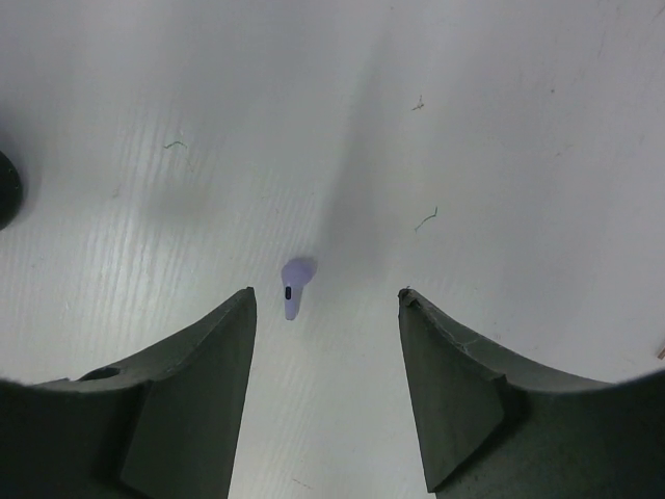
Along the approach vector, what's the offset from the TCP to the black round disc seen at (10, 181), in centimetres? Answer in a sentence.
For the fingertips to be even with the black round disc seen at (10, 181), the arm must advance 6.4 cm.
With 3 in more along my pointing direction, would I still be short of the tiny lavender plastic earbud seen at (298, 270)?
no
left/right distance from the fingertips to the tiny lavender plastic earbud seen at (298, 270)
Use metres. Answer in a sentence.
The off-center distance of the tiny lavender plastic earbud seen at (298, 270) from the gripper centerline is 0.016 m left.
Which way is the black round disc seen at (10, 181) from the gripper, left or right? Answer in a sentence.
The lateral correction needed for the black round disc seen at (10, 181) is to the left.
